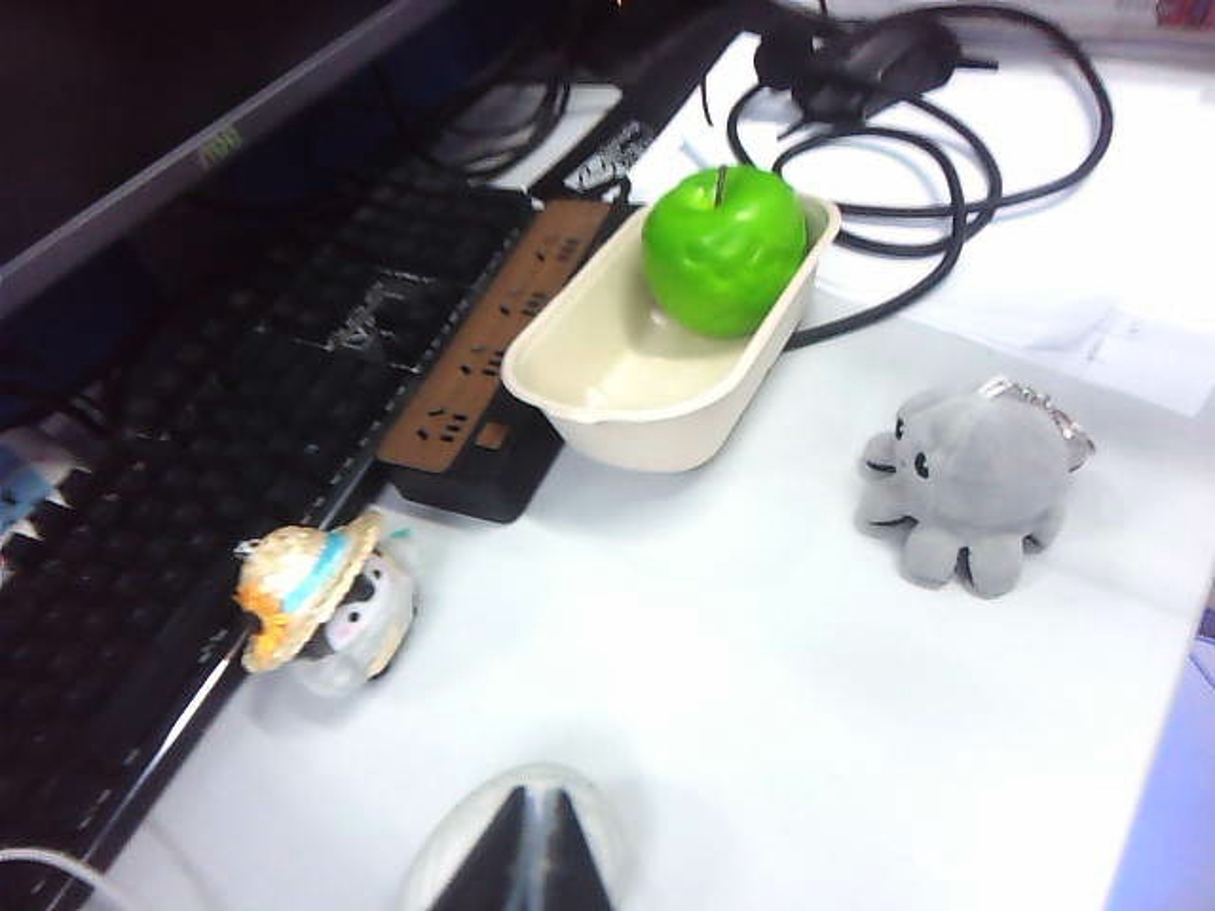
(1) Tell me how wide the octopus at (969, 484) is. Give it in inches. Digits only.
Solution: 2.9
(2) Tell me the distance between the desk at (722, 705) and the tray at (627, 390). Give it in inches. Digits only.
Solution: 6.7
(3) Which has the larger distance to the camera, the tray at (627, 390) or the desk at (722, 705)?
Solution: tray
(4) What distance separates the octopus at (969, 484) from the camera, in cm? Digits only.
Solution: 31.3
